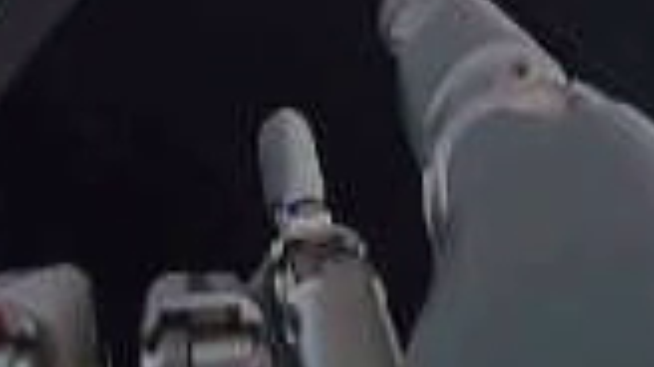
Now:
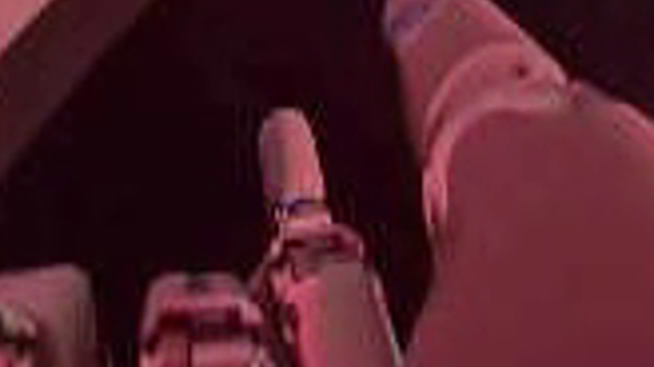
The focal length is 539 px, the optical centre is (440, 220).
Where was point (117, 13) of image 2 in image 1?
[56, 0]
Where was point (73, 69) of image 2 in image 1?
[14, 58]
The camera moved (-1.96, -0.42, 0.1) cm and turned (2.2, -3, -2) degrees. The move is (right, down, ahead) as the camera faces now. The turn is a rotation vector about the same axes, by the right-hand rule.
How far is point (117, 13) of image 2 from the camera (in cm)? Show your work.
In image 1: (56, 0)
Lens distortion: too large to triangulate
Depth by eye ≈ 28.0 cm
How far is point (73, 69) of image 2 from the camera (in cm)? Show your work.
In image 1: (14, 58)
Lens distortion: too large to triangulate
Depth by eye ≈ 26.4 cm
